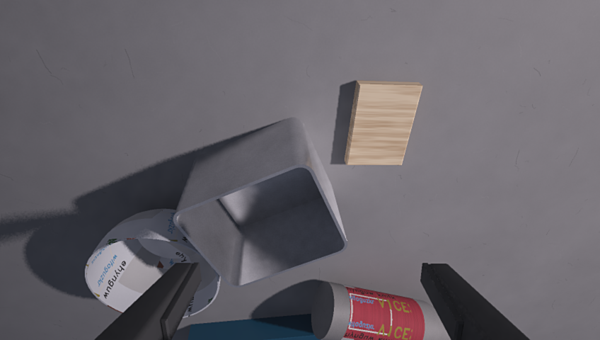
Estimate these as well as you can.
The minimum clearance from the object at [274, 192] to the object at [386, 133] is 16 millimetres.
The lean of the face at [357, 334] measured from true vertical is 75 degrees.
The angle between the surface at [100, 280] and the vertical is 3 degrees.
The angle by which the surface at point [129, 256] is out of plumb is 33 degrees.
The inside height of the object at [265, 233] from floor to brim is 55 millimetres.
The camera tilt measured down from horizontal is 57 degrees.
